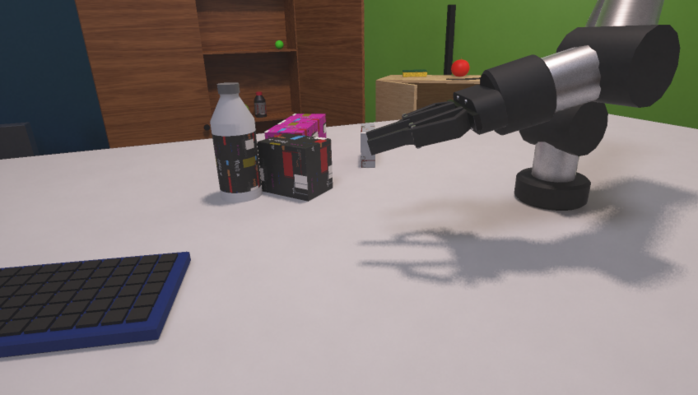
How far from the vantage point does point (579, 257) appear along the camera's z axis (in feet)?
1.467

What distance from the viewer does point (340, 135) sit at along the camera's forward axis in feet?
3.366

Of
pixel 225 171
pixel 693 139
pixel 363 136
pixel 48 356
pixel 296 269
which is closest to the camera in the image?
pixel 48 356

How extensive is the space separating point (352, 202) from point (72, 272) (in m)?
0.349

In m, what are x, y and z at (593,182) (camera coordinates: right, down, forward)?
(0.394, -0.025, 0.667)

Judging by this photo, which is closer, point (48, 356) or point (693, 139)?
point (48, 356)

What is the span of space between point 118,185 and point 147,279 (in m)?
0.379

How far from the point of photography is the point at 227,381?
29.6 cm

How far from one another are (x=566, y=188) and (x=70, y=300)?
1.890 feet

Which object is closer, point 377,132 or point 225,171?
point 377,132

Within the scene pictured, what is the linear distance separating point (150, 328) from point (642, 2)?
55.5cm

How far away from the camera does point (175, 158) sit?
0.860 m

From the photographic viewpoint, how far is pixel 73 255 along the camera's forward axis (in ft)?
1.564

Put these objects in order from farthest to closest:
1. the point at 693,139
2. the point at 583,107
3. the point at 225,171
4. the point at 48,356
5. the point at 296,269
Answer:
the point at 693,139, the point at 225,171, the point at 583,107, the point at 296,269, the point at 48,356

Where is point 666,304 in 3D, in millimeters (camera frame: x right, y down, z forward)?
(281, 95, 366)

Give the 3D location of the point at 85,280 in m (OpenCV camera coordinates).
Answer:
(-0.252, 0.079, 0.395)

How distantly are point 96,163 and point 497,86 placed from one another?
0.790 meters

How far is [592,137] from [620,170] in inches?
9.31

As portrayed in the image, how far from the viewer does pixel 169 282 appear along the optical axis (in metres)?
0.393

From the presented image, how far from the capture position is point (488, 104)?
0.384m

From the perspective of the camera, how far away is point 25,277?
401 mm

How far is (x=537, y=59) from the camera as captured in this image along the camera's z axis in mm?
399

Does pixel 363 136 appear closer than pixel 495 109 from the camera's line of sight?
No
